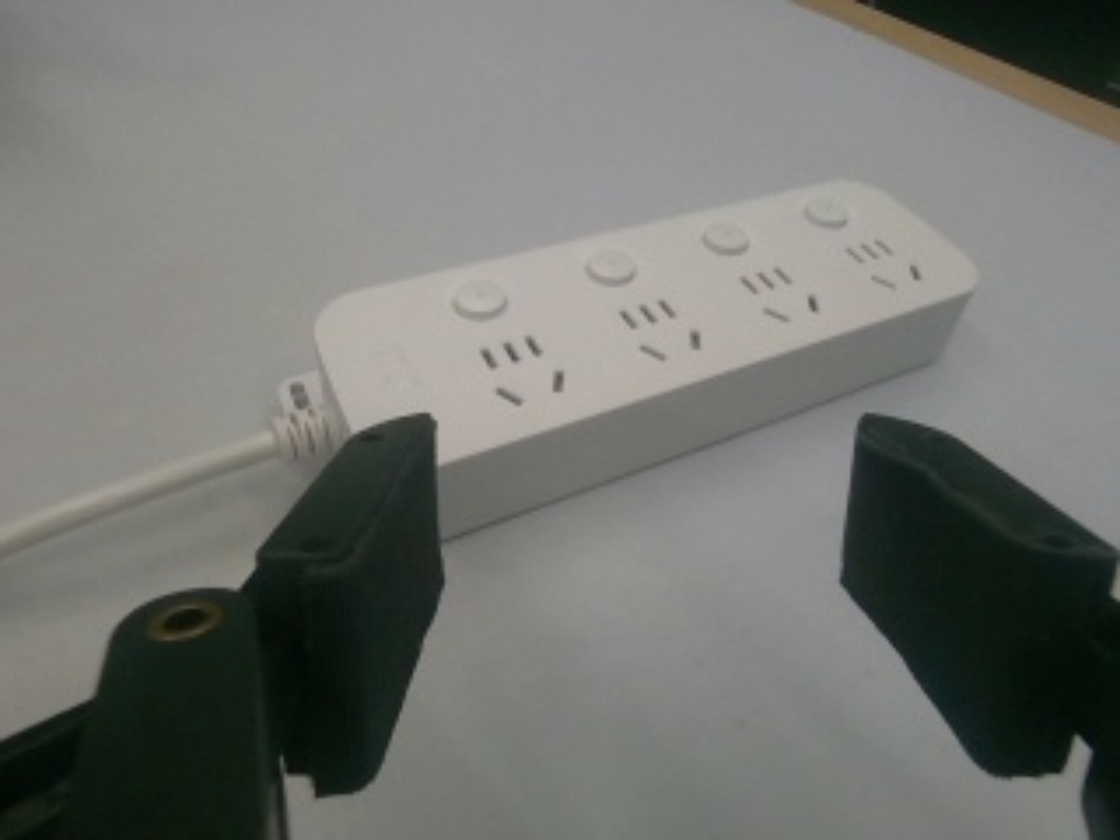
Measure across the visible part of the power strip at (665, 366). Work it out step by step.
True span ≈ 7.1 cm
Edges: (618, 232), (694, 447)
Apparent span = √((694 − 618)² + (447 − 232)²) = 228 px
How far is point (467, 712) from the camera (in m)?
0.168
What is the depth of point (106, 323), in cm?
23.9
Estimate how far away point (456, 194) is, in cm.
30.3
